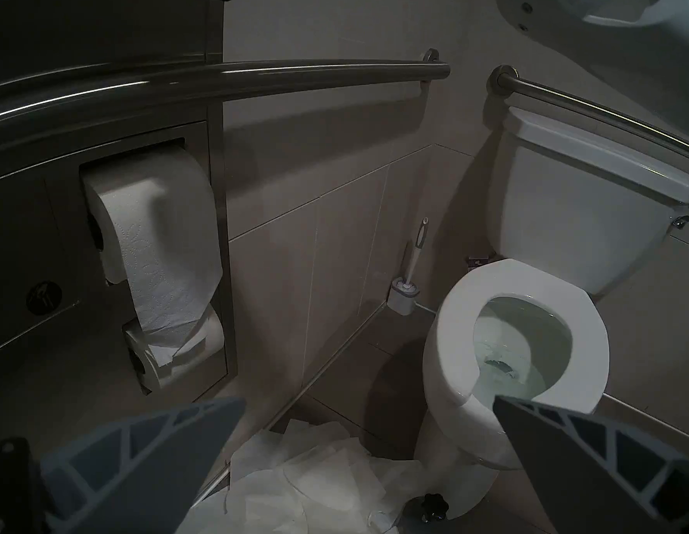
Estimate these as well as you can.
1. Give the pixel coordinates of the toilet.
(516, 337)
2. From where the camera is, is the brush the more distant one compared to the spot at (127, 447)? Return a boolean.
True
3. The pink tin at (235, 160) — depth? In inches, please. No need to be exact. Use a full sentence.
I'd need a view that shows the pink tin, and this one doesn't.
